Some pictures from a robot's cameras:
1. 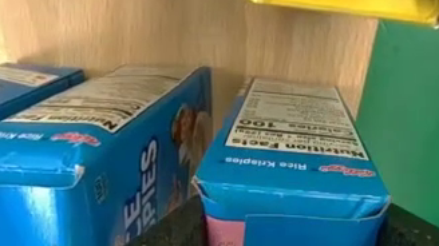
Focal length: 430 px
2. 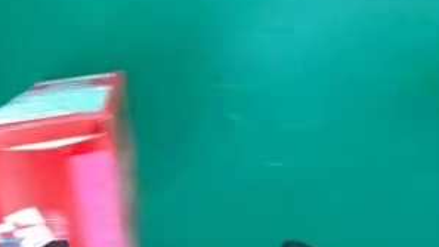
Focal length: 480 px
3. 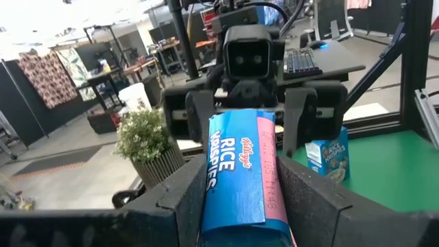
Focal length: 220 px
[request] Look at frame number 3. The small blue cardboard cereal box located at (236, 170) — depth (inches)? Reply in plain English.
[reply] 3.7 inches.
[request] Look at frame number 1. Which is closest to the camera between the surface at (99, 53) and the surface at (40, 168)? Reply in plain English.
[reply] That would be the surface at (40, 168).
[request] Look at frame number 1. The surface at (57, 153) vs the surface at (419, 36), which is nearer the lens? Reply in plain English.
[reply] Going with the surface at (57, 153).
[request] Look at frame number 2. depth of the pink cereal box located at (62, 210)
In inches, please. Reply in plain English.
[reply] Its depth is about 4.9 inches.
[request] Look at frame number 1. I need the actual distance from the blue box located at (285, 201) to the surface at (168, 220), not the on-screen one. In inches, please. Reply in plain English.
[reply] Somewhere around 1.0 inches.
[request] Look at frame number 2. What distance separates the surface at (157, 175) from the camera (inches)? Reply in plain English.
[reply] Maybe 9.9 inches.
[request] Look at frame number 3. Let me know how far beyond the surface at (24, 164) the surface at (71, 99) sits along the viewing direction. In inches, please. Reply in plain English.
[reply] It's 65.3 inches farther away.
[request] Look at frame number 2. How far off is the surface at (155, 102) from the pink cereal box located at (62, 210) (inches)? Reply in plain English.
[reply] My estimate is 4.8 inches.
